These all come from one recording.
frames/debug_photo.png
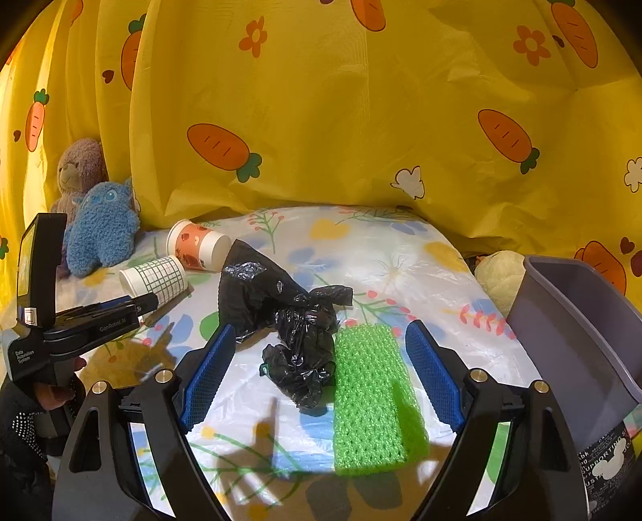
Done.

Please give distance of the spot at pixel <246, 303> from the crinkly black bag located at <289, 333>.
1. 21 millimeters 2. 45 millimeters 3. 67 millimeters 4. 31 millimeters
2
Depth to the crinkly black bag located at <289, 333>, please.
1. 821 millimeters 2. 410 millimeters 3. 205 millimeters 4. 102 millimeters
3
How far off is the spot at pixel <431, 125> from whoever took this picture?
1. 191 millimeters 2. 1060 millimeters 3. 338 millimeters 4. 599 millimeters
3
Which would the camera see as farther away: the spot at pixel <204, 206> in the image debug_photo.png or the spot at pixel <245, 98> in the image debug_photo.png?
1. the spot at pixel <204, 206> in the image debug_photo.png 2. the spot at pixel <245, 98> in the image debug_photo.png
1
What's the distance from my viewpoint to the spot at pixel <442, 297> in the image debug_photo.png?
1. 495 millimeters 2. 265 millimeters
2
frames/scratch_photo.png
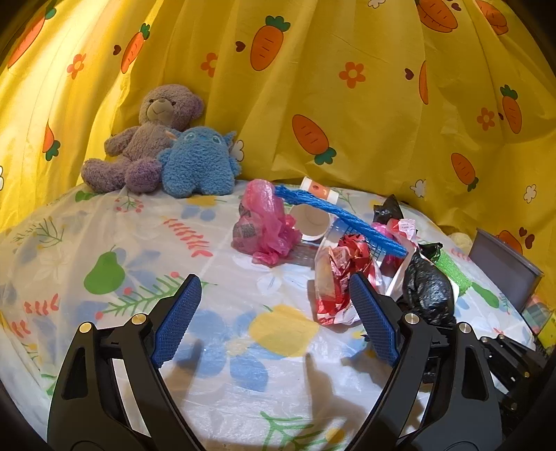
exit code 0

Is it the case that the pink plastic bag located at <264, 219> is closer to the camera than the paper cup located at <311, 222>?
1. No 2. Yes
2
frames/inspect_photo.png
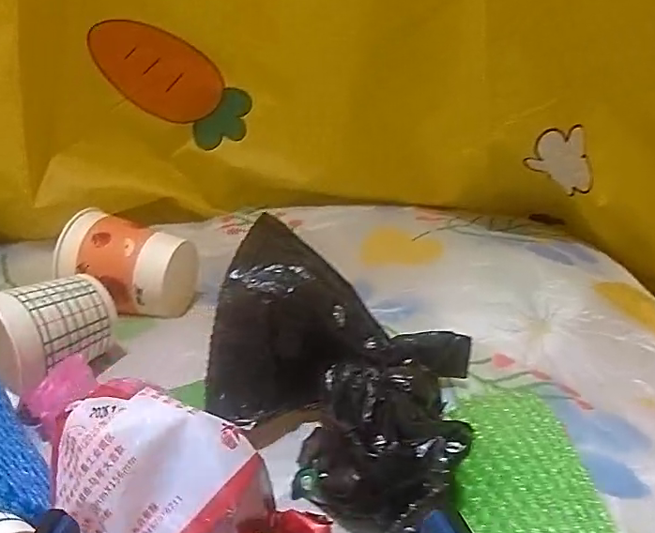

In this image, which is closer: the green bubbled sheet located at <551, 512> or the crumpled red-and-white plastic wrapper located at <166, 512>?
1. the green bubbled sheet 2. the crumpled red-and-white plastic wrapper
2
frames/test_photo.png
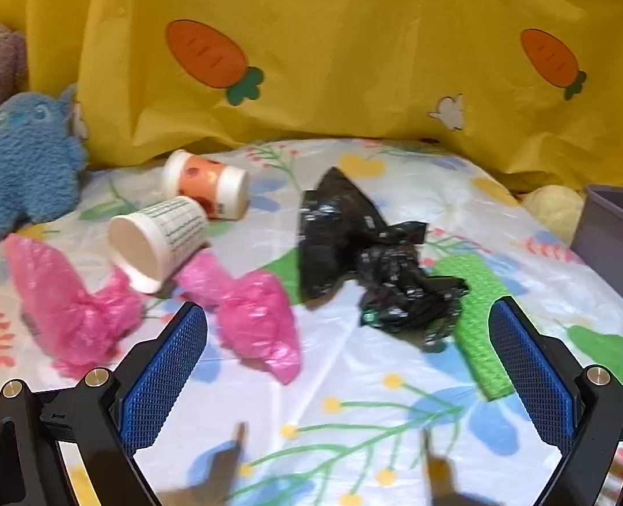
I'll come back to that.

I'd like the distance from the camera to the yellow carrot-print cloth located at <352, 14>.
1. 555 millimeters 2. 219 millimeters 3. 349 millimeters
3
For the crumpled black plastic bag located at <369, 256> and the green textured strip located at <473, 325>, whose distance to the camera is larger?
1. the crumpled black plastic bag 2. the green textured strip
1
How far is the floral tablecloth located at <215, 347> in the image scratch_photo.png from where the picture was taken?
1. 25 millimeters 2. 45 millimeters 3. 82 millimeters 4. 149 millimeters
4
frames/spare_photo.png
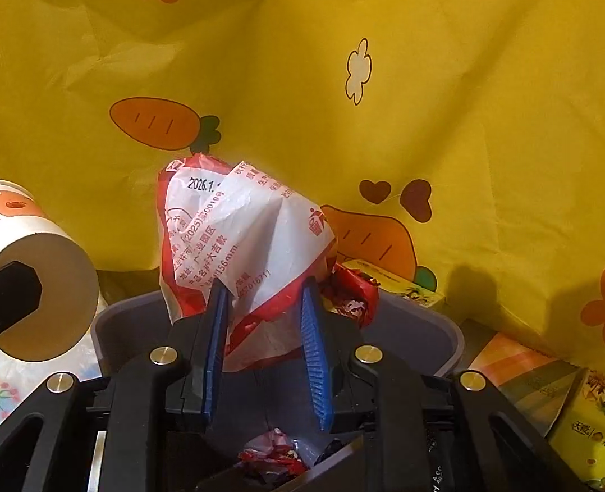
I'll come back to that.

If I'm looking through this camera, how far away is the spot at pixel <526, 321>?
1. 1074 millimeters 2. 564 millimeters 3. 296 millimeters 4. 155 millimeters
3
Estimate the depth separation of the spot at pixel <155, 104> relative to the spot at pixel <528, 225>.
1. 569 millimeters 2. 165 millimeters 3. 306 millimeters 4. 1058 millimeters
2
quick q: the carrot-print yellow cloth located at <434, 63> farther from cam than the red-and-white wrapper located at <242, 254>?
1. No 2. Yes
2
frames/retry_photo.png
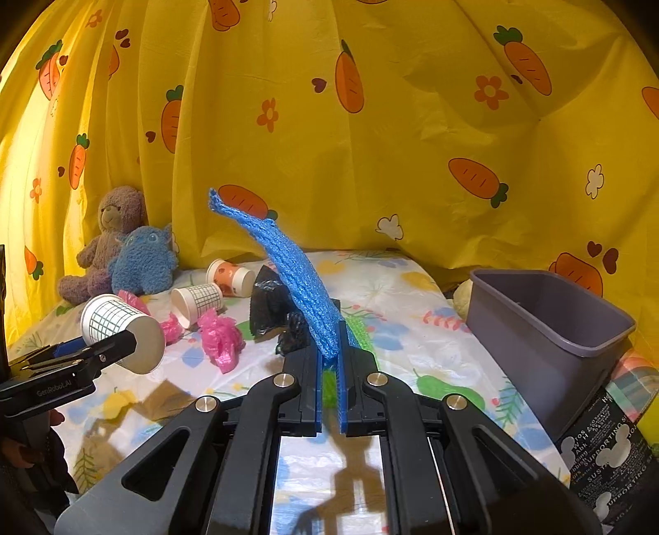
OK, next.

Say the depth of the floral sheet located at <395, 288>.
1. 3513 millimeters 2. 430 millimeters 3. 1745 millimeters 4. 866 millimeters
2
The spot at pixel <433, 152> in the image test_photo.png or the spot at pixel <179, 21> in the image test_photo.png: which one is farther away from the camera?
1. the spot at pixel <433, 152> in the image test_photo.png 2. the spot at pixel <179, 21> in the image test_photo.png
1
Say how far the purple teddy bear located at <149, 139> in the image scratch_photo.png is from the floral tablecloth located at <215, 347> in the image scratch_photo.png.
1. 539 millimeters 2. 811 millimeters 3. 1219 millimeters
1
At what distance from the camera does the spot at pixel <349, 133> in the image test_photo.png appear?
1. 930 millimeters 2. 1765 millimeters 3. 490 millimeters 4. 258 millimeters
3
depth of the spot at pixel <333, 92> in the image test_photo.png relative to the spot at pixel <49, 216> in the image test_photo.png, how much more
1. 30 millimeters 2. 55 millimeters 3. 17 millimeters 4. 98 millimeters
4
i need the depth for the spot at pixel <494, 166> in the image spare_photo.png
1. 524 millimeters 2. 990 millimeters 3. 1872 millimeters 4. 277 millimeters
4
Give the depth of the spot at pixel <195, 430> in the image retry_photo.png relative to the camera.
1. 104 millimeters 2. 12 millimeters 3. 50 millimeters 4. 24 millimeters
3
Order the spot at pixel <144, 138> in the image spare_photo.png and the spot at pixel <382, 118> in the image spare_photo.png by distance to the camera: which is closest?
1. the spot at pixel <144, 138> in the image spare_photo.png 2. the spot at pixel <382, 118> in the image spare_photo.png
2
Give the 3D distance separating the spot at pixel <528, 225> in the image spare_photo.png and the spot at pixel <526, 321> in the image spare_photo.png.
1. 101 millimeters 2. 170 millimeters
1
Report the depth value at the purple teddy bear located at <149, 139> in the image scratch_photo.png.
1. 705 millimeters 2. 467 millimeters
2
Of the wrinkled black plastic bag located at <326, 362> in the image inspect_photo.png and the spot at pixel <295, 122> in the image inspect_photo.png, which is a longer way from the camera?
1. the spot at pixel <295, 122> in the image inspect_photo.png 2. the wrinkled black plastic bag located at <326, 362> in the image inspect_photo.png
1
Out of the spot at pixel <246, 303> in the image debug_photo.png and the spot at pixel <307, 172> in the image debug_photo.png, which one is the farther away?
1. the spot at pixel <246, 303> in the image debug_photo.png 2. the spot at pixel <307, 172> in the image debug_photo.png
2
